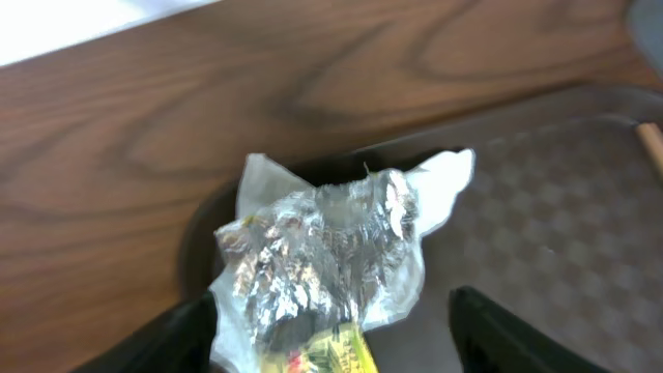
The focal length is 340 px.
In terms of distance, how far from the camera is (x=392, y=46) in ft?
0.754

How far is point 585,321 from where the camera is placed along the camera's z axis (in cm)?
17.2

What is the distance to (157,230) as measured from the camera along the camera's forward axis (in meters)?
0.197

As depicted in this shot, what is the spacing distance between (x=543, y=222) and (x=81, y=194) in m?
0.275

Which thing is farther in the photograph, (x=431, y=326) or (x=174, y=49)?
(x=174, y=49)

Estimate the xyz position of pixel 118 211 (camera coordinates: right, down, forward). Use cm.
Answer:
(-13.0, 1.5, 20.1)

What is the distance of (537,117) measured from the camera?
206 mm

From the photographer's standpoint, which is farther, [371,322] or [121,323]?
[121,323]

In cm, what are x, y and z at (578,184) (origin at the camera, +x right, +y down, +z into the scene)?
(14.2, -0.1, 19.3)

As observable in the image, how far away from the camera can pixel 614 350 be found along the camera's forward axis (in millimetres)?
167

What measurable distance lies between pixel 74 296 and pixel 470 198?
23.2 centimetres

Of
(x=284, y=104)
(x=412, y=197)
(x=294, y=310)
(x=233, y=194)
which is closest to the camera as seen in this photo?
(x=294, y=310)

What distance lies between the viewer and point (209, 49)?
0.235 meters

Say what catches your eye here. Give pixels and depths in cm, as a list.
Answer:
- brown tray (539, 207): 19.0 cm
- crumpled white wrapper (321, 250): 15.5 cm

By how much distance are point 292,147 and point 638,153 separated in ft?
0.678

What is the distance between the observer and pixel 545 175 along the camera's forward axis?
196 mm

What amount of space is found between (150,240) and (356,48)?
0.180 metres

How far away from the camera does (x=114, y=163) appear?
211 mm
